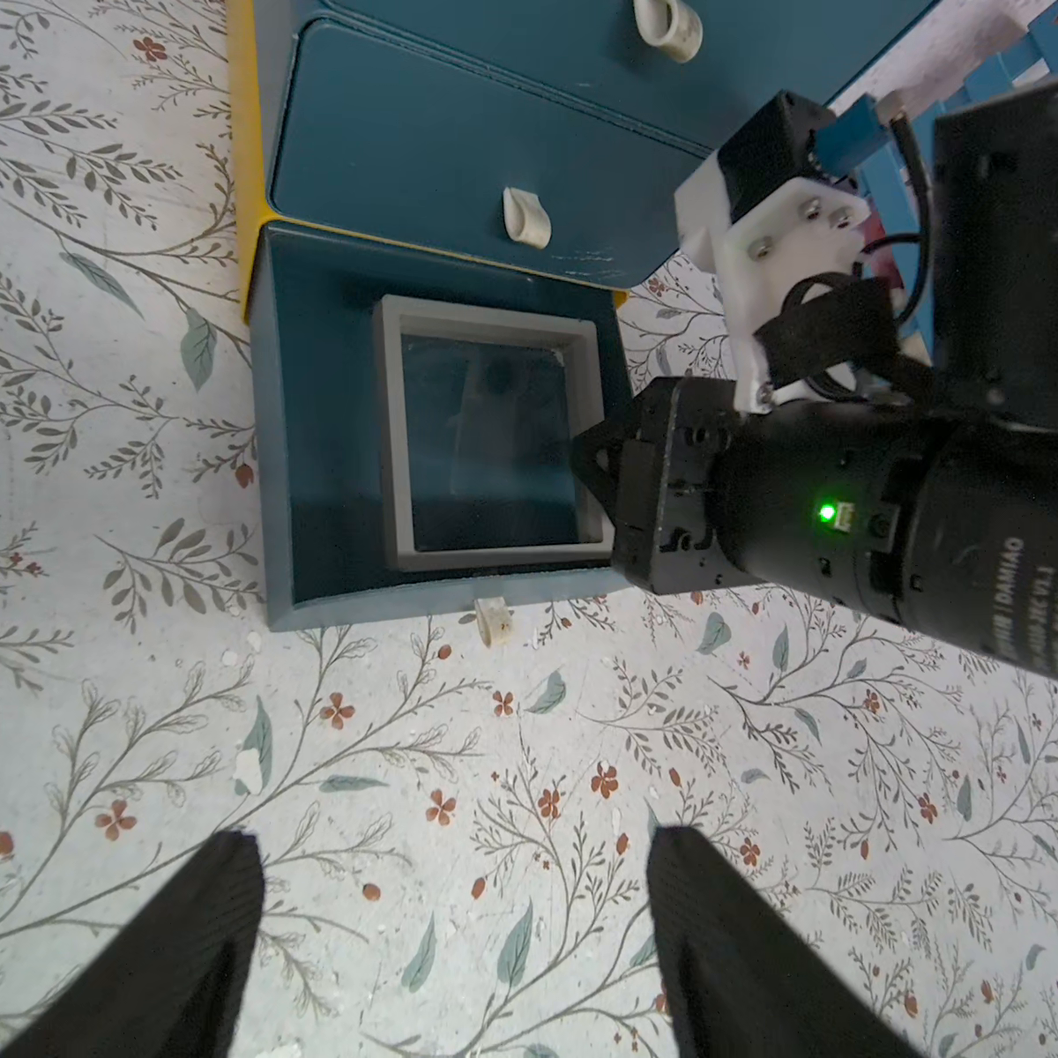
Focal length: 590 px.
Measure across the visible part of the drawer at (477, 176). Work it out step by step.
Real size: about 6.7 cm
Endpoints: (456, 252), (504, 83)
Size in pixels = sqrt((504 - 456)^2 + (252 - 83)^2) = 176 px
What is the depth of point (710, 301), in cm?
45.5
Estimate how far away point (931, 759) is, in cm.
41.7
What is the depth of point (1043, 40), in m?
0.38
